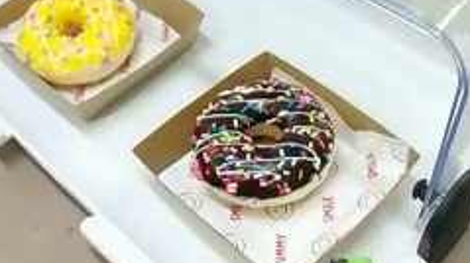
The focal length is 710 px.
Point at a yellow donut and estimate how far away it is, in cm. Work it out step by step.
Position in the image: (77, 34)
Endpoints: (18, 36), (134, 36)
Span in pixels = 134 − 18 = 116 px
True span ≈ 9.3 cm
Distance = focal length × true span / span in pixels = 710 × 9.3 / 116 = 56.9 cm
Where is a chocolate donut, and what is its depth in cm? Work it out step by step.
Position in the image: (266, 136)
Endpoints: (193, 141), (333, 141)
Span in pixels = 333 − 193 = 140 px
True span ≈ 9.1 cm
Distance = focal length × true span / span in pixels = 710 × 9.1 / 140 = 46.1 cm
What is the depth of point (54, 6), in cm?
56.4
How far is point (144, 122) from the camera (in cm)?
52.3
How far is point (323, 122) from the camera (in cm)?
45.8
